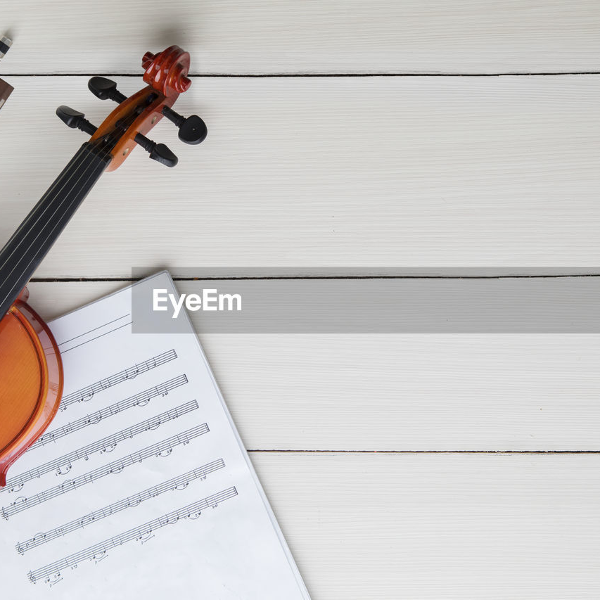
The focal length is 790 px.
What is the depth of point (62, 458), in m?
0.64
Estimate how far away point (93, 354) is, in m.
0.64
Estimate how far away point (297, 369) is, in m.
0.65
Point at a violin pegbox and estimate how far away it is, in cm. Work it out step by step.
Pixel: (141, 109)
Edges: (91, 140), (190, 82)
Size in the image = √((190 - 91)² + (140 - 82)²) = 115 px
True size ≈ 8.3 cm
Depth = focal length × true size / size in the image = 790 × 8.3 / 115 = 57.0 cm
